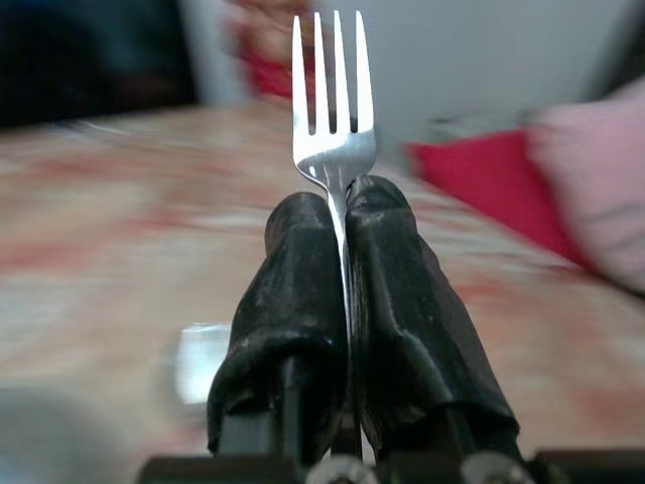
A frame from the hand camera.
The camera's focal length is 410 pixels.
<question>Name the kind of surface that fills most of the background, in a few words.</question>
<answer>A wide, bed-like surface</answer>
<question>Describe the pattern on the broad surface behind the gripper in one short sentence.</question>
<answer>It has blurry reddish patches on a pale beige background.</answer>
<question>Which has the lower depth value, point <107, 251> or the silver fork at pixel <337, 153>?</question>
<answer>The silver fork at pixel <337, 153></answer>
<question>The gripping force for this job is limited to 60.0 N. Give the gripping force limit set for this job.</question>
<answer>60.0 N</answer>
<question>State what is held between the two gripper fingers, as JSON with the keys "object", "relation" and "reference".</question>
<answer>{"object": "silver fork", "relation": "between", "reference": "black gripper fingers"}</answer>
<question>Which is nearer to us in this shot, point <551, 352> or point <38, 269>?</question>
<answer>Point <551, 352></answer>
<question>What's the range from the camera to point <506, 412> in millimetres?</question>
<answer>Approx. 71 mm</answer>
